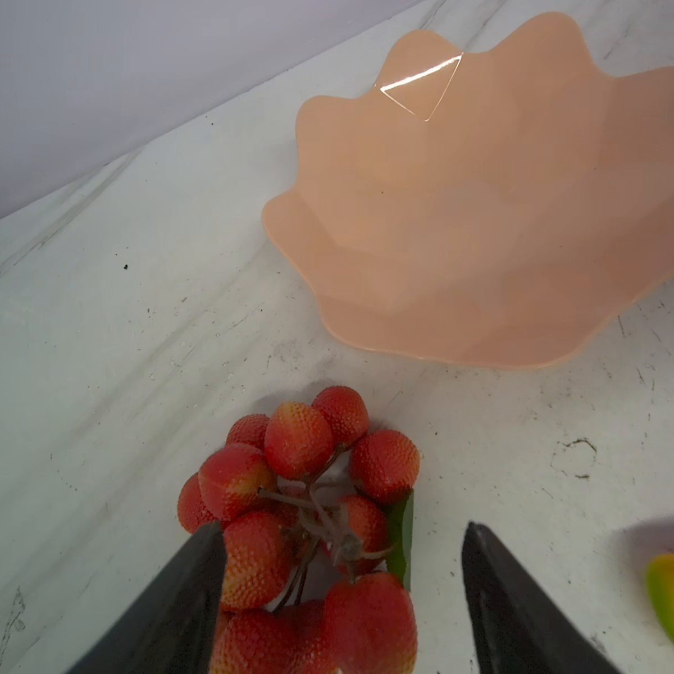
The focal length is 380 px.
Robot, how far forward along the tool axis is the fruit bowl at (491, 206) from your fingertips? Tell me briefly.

About 0.222 meters.

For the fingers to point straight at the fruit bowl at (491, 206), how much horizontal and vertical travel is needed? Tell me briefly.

0.110 meters to the right and 0.040 meters up.

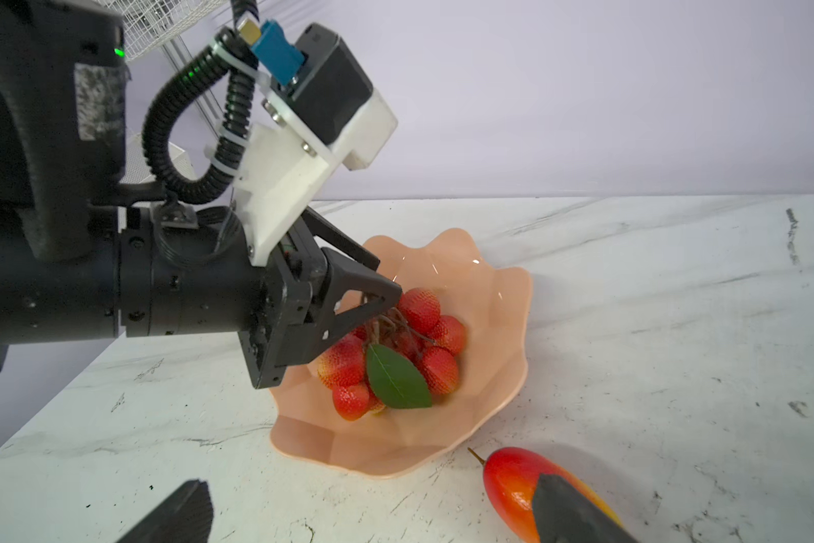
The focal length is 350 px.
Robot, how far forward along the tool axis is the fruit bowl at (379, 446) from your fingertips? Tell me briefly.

About 0.130 meters.

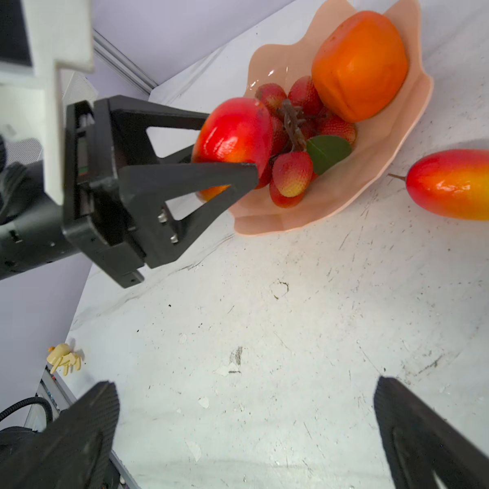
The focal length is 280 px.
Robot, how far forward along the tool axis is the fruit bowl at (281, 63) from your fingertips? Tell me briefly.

About 0.341 meters.

